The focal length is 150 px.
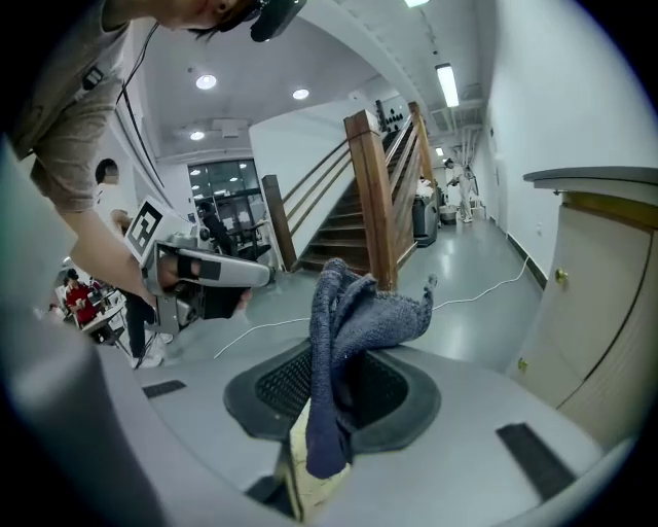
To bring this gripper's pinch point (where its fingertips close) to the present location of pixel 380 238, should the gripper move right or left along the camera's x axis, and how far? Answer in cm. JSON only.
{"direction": "right", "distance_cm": 32.1}

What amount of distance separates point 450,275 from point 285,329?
1.458 m

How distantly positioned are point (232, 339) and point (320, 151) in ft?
9.159

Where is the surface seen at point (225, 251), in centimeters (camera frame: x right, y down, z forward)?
(-123.1, -12.9, 158.1)

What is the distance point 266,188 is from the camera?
174.9 centimetres

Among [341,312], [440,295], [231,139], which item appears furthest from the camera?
[231,139]

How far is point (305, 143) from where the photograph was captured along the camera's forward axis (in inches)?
80.89

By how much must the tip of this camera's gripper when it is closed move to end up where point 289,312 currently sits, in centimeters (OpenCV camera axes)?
(-35.2, 35.4, 111.9)

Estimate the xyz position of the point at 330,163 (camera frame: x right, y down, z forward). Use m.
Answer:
(-0.043, -1.726, 2.428)

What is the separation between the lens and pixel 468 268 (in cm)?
123.1

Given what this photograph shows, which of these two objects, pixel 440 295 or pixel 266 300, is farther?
pixel 266 300

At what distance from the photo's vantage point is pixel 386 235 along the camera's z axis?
0.960m

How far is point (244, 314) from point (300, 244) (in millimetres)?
1208

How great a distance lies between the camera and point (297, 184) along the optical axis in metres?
2.065

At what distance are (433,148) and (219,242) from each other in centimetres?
578.2

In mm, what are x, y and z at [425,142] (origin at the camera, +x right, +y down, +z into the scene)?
(1455, -1904, 1888)

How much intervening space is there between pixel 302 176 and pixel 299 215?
607mm

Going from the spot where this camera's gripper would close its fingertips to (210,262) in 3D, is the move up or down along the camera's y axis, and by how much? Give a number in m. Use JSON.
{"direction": "up", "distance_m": 0.053}

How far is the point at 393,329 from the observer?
0.087 meters

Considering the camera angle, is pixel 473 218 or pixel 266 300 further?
pixel 473 218

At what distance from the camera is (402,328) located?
88 mm

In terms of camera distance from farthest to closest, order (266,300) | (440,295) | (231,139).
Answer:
1. (231,139)
2. (266,300)
3. (440,295)

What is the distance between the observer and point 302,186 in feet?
7.015

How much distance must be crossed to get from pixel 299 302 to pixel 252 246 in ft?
3.074

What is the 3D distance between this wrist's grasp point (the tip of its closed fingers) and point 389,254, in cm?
98.3

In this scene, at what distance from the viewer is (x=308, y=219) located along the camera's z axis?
224.0cm

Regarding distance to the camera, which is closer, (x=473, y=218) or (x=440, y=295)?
(x=440, y=295)
